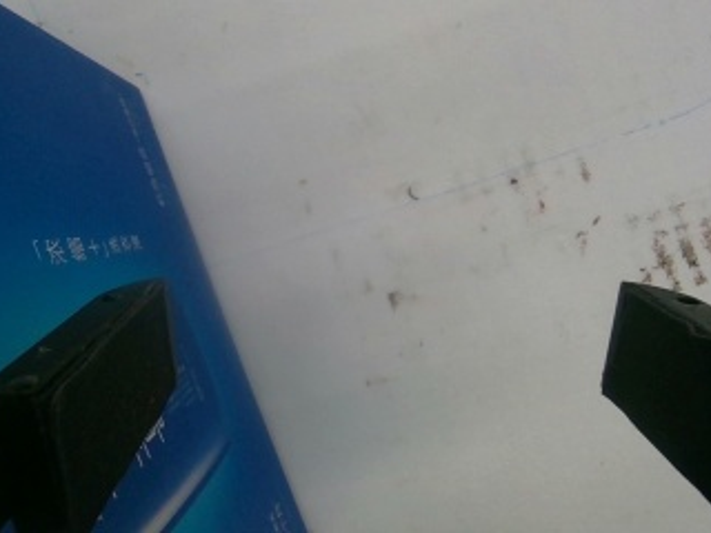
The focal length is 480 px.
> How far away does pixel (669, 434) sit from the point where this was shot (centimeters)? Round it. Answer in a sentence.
Along the camera's viewing axis, pixel (669, 434) is 8 cm out.
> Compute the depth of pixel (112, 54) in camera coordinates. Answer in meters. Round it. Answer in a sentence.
Seen from the camera, pixel (112, 54) lies at a depth of 0.22 m.
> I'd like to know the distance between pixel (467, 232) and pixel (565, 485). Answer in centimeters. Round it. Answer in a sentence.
Going straight from pixel (467, 232) to pixel (565, 485) covers 14 cm.
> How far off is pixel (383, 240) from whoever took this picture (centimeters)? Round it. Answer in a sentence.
The range from the camera to pixel (383, 240) is 23 cm.
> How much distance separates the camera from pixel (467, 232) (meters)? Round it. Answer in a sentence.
Seen from the camera, pixel (467, 232) lies at a depth of 0.23 m.
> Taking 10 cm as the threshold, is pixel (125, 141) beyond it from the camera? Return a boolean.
True
